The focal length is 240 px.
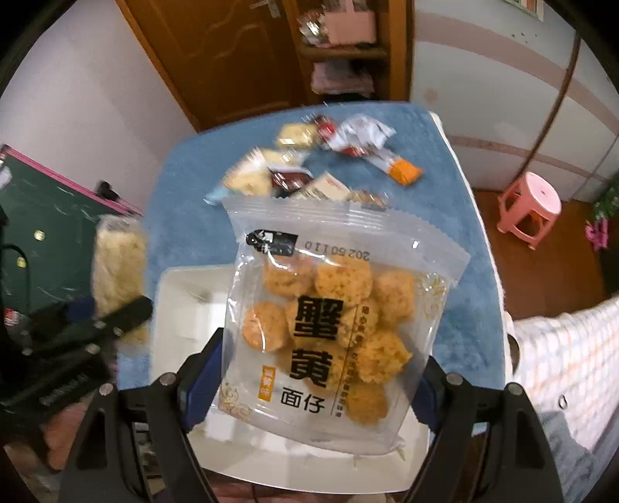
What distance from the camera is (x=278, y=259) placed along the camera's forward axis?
9.1cm

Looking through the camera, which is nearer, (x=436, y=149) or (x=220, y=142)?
(x=436, y=149)

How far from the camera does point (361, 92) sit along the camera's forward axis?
33.43 inches

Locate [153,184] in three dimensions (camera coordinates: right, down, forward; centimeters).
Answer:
(-91.1, -47.4, 109.3)

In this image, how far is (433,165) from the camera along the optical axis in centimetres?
35.8

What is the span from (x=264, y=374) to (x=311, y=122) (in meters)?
0.470

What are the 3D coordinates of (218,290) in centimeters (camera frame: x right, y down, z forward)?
(-13.4, 3.5, 32.6)

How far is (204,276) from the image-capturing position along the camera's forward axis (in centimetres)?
28.4

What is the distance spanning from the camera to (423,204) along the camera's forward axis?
33.4 cm

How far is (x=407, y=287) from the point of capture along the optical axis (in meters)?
0.084

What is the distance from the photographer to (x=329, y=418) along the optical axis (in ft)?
0.286

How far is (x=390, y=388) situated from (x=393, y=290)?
0.040m

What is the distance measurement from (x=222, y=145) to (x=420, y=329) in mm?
560

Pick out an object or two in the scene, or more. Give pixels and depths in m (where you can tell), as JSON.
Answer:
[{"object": "curl bag", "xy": [117, 263], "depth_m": 0.115}, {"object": "white box", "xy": [181, 302], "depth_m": 0.301}, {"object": "orange-ended sachet", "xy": [402, 170], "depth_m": 0.340}, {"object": "pink stool", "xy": [530, 206]}]

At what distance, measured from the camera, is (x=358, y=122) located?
12.85 inches

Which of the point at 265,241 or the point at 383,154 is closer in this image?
the point at 265,241

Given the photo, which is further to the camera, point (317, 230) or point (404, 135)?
point (404, 135)

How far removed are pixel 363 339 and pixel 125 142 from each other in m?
1.391
